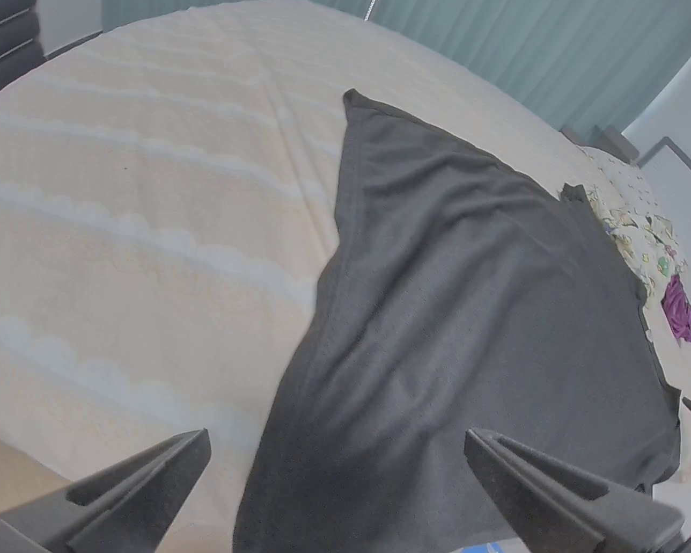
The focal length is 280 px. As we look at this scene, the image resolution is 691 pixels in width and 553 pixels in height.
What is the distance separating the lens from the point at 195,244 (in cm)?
13.7

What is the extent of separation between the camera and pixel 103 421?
0.083m

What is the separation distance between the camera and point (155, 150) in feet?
0.535

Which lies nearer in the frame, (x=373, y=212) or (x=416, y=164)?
(x=373, y=212)

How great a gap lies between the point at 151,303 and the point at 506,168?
42.5 centimetres

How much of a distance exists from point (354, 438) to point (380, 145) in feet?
0.802

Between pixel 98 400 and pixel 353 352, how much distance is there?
0.119 m

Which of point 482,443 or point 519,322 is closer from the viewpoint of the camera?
point 482,443

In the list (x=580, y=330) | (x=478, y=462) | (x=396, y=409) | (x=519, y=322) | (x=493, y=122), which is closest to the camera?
(x=478, y=462)

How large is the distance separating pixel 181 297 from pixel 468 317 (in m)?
0.166

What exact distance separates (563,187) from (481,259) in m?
0.415

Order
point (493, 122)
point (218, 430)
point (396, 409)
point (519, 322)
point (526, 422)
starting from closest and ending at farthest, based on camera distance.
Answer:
point (218, 430)
point (396, 409)
point (526, 422)
point (519, 322)
point (493, 122)

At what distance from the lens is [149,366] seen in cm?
9.9

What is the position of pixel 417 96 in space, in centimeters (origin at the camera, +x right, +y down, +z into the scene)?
(11.9, -29.6, 41.0)

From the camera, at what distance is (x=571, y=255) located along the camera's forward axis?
0.298 metres

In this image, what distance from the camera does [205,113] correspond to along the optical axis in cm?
20.4

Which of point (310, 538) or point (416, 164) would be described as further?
point (416, 164)

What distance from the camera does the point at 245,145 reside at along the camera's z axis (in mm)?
194

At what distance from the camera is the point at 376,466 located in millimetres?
107

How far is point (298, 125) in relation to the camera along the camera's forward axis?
0.229 metres

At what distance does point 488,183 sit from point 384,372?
267 mm

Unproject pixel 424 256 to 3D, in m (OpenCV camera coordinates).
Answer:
(0.054, -0.014, 0.186)

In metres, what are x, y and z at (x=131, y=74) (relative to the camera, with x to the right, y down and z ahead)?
(-0.220, -0.218, 0.209)
